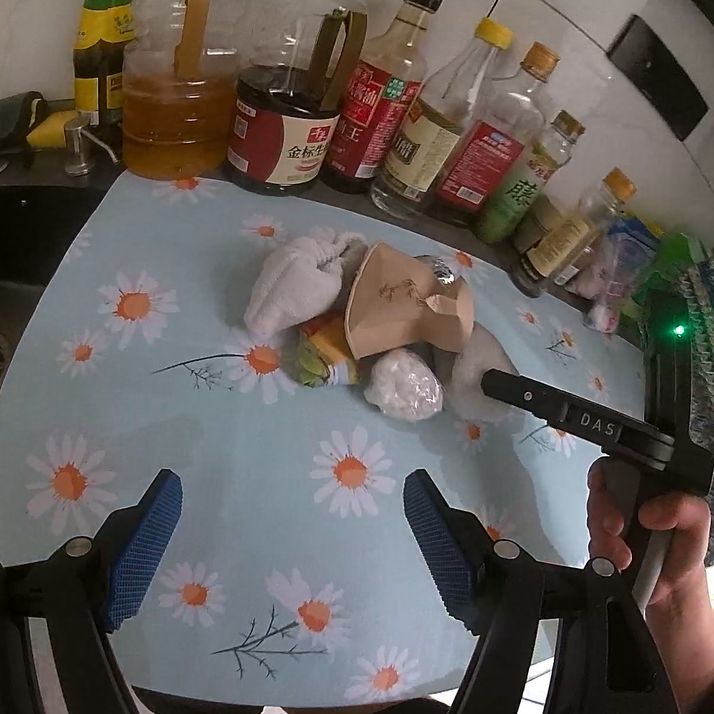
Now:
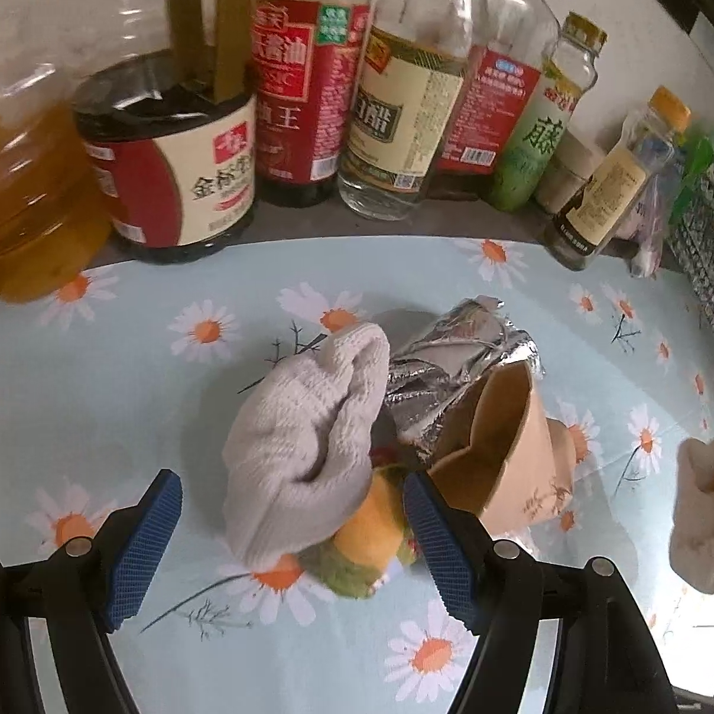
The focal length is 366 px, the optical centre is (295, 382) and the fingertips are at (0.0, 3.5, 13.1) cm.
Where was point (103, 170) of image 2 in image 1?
[243, 120]
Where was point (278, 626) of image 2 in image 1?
[249, 396]
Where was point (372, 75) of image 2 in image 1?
[408, 123]
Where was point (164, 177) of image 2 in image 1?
[277, 137]
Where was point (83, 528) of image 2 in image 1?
[143, 301]
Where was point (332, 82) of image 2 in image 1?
[385, 121]
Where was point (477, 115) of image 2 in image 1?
[473, 166]
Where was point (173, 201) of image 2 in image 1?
[275, 153]
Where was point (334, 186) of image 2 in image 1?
[369, 188]
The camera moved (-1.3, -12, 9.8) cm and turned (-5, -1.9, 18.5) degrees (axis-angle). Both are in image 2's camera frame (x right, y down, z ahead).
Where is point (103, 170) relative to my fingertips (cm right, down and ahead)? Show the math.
Same point in image 1: (243, 120)
Lens distortion: too large to triangulate
Depth: about 14.7 cm
Right of the camera: about -10.0 cm
Down from the camera: about -11.0 cm
From the fingertips = (right, down, depth) - fingertips = (-10.0, -11.0, 14.7) - (0.0, 3.5, 13.1) = (-10.0, -14.5, 1.6) cm
Between the fingers? no
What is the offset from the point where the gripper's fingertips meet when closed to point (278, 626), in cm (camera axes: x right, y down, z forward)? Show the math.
Same point in image 1: (249, 396)
Lens distortion: too large to triangulate
Depth: about 14.7 cm
Right of the camera: about -0.8 cm
Down from the camera: about 11.7 cm
From the fingertips = (right, down, depth) - fingertips = (-0.8, 11.7, 14.7) - (0.0, 3.5, 13.1) = (-0.8, 8.2, 1.6) cm
Between the fingers? no
